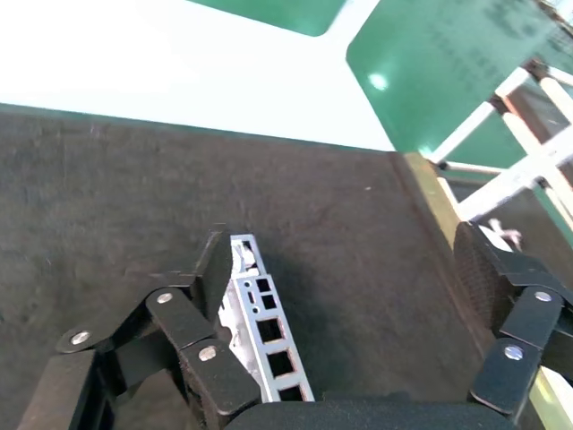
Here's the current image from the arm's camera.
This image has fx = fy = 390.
For pixel (363,262) versus pixel (401,167), the deeper object is pixel (401,167).
The range from the camera to pixel (103,360) is 0.095 m.
Of the black container seen at (118,179) and pixel (262,412), the camera is closer to pixel (262,412).
The camera is separated from pixel (416,245) by 0.404 m.
